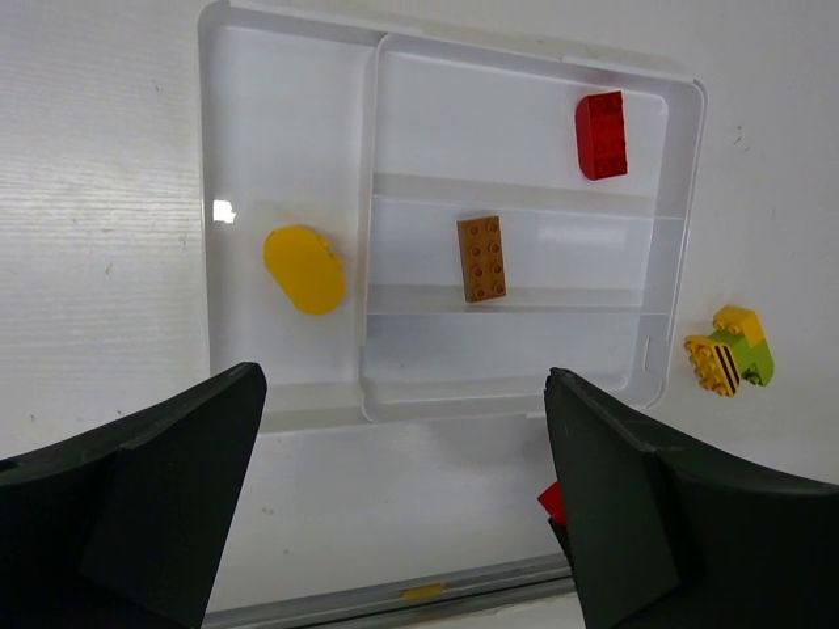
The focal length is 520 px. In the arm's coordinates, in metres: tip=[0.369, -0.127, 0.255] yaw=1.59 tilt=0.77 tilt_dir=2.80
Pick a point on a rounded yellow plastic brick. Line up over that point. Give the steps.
Rounded yellow plastic brick: pixel (302, 262)
Going straight down, the gripper lands at: (312, 293)
Error right in the image ≈ -0.007 m
Error up in the image ≈ 0.021 m
Image right, in the arm's axes = (cos(yaw), sin(yaw)) = (cos(1.59), sin(1.59)) = (-0.019, 1.000)
Image up, in the arm's axes = (-sin(yaw), cos(yaw)) = (-1.000, -0.019)
Move = error right × image right + error up × image up = -0.007 × (-0.019, 1.000) + 0.021 × (-1.000, -0.019) = (-0.021, -0.007) m
Target = tip + move = (0.369, -0.127) + (-0.021, -0.007) = (0.348, -0.134) m
Length of the move = √((-0.021)² + (-0.007)²) = 0.022 m
Lined up before the move (within 0.02 m)? 0.022 ≥ 0.02, so no
